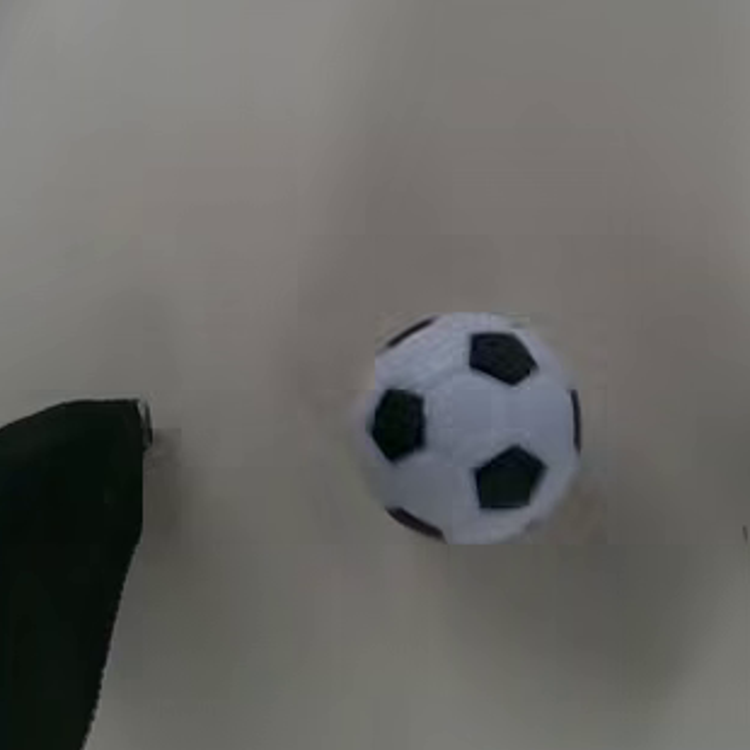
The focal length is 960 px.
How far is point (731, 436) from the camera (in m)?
0.103
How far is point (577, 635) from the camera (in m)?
0.097
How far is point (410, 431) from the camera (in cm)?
9.5
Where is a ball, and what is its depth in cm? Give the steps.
Pixel: (470, 424)
Edge pixels: (466, 313), (466, 543)
Span in the image = 543 - 313 = 230 px
Real span: about 2.3 cm
Depth = focal length * real span / span in the image = 960 * 2.3 / 230 = 9.6 cm
